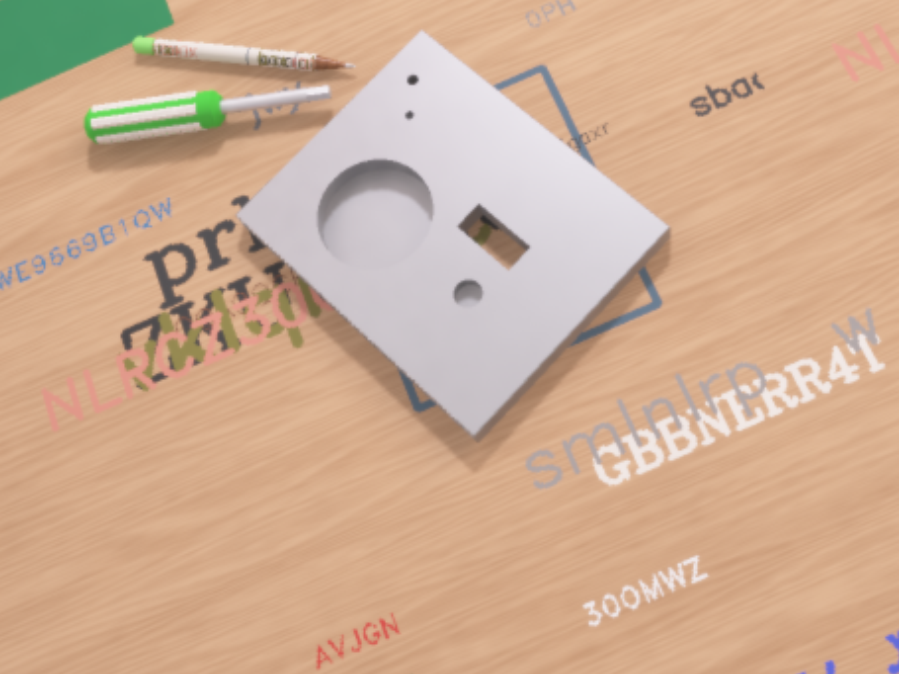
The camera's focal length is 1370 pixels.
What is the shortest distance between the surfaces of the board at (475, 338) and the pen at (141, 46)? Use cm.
1.5
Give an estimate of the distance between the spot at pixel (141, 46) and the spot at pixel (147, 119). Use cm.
4.6
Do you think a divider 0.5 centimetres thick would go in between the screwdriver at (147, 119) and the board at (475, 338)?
yes
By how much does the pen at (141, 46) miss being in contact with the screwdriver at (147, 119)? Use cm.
1.2
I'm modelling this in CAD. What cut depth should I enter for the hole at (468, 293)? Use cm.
0.7
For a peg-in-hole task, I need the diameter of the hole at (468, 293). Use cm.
1.2
